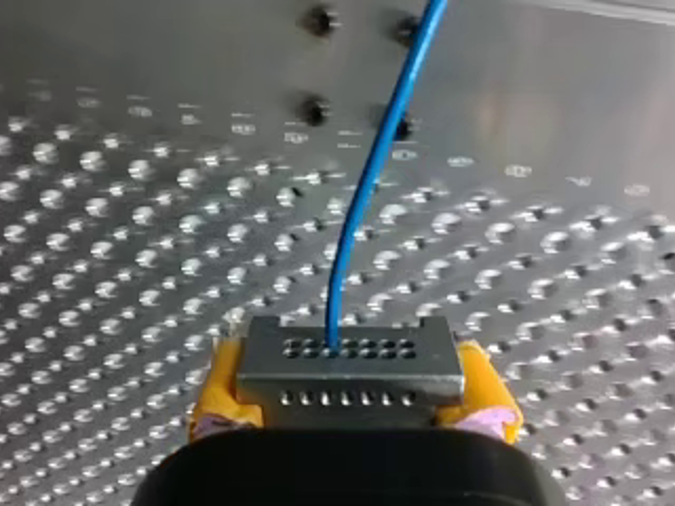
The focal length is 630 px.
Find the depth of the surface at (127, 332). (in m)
About 0.292 m from the camera.
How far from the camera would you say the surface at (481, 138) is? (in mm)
Close to 221 mm.
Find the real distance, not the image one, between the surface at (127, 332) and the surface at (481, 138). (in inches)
Around 7.1 in, point to point.
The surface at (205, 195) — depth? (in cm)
It's roughly 25.1 cm from the lens.
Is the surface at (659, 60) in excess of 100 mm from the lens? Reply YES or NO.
YES
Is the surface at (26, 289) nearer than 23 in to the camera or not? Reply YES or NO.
YES
